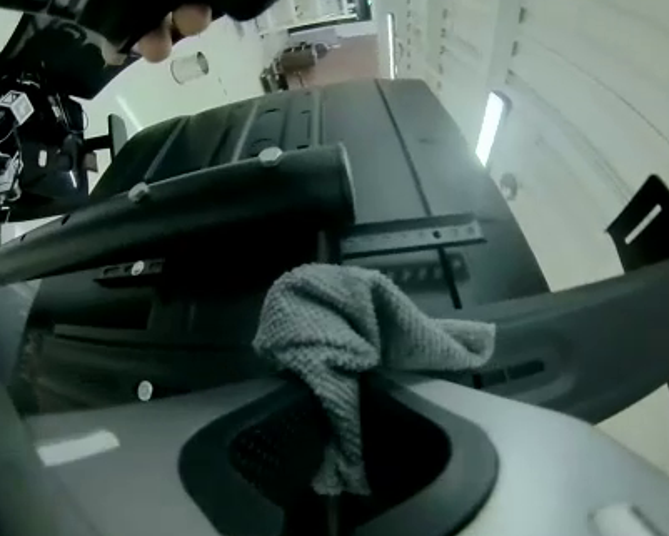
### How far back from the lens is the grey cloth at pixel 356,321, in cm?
About 9.8 cm

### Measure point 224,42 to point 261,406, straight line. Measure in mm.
About 4311 mm

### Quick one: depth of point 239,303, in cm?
About 15.3 cm

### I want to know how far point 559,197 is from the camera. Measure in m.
About 1.303 m

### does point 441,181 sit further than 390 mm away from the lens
No

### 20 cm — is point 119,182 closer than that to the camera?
No

